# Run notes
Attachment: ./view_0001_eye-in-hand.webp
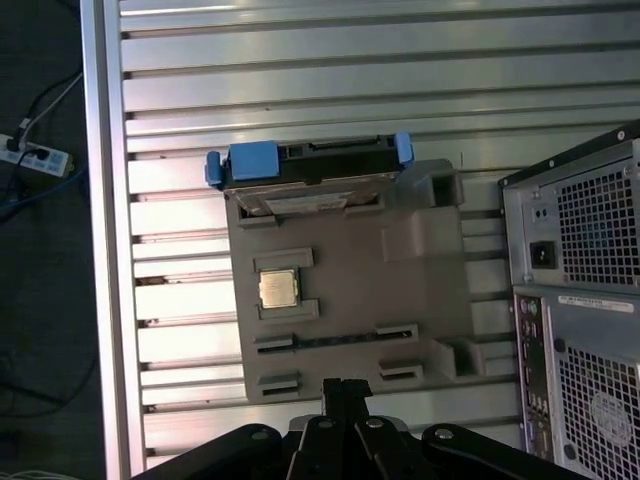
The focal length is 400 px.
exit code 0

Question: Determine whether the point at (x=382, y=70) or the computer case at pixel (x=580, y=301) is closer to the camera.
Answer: The computer case at pixel (x=580, y=301).

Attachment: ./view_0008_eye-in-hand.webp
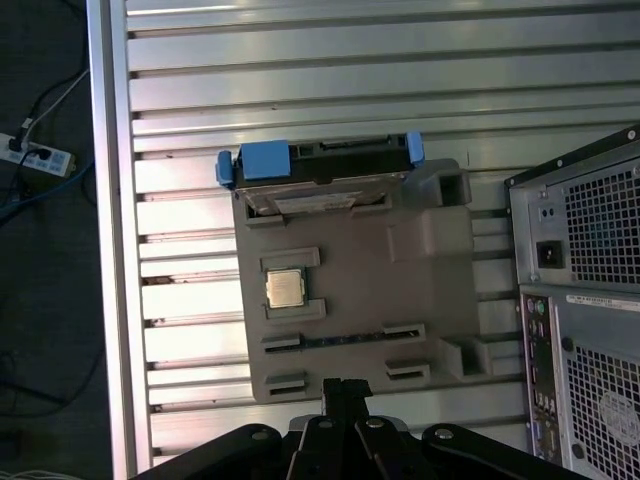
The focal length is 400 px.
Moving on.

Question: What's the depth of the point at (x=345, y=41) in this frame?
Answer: 0.385 meters.

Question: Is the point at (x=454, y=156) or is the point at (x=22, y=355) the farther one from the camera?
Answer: The point at (x=22, y=355).

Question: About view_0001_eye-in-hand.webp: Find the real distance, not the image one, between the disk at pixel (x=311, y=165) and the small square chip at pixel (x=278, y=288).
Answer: 0.159 meters.

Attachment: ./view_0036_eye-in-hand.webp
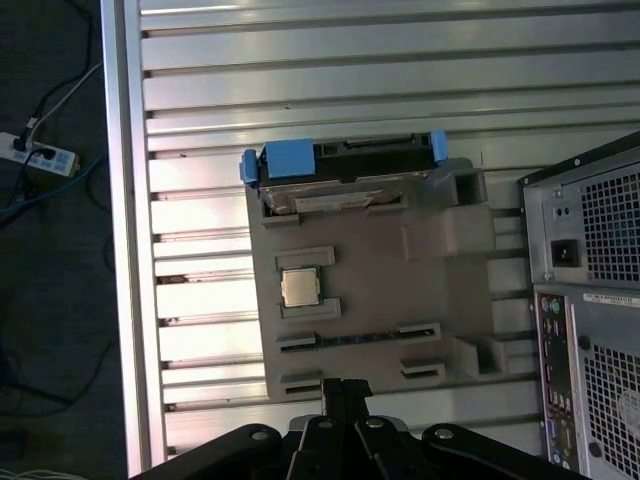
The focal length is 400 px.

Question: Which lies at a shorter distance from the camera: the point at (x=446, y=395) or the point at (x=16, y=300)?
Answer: The point at (x=446, y=395).

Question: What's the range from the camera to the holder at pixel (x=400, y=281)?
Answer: 0.371 meters.

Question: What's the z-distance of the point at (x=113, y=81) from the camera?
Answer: 0.377 meters.

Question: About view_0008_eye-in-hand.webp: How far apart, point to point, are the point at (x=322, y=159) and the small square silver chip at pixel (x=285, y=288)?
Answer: 0.160 meters.

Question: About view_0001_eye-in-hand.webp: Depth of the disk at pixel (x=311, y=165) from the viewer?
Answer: 0.224 meters.

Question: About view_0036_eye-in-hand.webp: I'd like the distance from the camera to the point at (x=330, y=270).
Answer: 0.368 meters.

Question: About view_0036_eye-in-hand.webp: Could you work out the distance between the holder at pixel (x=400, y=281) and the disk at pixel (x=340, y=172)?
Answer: 0.176 meters.

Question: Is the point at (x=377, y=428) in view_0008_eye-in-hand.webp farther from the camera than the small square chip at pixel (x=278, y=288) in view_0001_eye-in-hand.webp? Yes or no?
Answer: No.

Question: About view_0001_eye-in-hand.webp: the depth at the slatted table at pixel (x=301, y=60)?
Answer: 0.385 meters.

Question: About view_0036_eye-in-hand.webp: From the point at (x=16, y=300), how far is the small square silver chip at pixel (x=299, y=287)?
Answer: 1.228 meters.

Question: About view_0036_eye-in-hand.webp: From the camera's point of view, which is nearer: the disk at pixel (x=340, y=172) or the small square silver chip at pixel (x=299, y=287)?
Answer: The disk.

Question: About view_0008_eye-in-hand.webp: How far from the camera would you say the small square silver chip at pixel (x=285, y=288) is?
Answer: 0.355 meters.

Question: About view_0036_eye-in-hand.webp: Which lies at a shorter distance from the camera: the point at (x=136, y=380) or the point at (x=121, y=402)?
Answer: The point at (x=136, y=380).

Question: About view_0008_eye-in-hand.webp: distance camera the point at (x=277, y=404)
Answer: 0.369 meters.

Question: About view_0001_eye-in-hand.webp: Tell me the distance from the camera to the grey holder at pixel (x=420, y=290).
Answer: 0.371 meters.

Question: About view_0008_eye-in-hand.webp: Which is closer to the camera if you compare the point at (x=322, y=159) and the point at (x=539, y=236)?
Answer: The point at (x=322, y=159).

